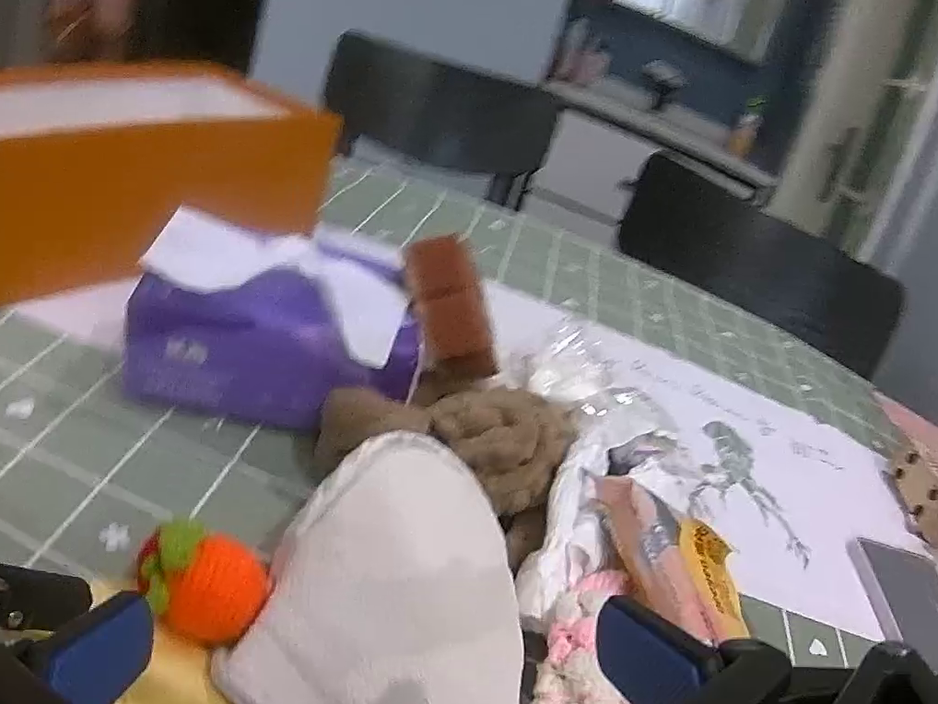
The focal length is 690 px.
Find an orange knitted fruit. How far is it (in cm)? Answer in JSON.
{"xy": [205, 579], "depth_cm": 24.3}
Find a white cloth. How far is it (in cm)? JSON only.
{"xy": [399, 607], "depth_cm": 24.1}
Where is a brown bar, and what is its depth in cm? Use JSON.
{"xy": [451, 310], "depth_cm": 35.5}
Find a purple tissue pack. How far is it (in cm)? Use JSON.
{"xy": [257, 338], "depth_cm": 33.3}
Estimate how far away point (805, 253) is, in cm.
75.0
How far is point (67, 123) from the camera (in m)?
0.539
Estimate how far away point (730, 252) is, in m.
0.780
